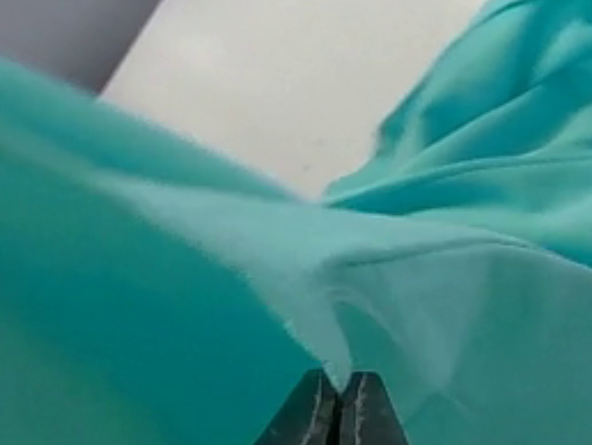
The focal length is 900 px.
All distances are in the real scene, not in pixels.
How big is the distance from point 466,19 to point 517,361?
28.1 centimetres

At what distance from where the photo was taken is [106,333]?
0.168 meters

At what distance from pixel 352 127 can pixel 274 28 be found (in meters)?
0.131

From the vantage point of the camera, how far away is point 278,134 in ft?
1.673

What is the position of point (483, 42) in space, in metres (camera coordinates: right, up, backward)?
(0.070, 0.066, -0.334)

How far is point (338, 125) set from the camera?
47.2 cm

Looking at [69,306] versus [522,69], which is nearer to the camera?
[69,306]

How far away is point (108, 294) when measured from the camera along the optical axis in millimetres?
166

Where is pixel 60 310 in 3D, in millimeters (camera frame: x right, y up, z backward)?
(-42, -16, -167)

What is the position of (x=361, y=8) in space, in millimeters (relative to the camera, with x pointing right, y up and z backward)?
(37, 118, -504)

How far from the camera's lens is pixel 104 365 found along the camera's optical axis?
6.63 inches

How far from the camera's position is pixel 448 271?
0.559 ft

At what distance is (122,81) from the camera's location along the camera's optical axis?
694mm

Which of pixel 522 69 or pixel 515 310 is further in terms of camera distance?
pixel 522 69

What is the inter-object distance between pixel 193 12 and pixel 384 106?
0.828ft

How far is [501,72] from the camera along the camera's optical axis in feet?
1.085

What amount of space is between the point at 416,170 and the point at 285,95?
0.204 metres

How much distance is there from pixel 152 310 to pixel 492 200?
0.167 meters

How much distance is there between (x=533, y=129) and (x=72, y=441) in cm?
21.4

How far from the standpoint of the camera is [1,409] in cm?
16.6
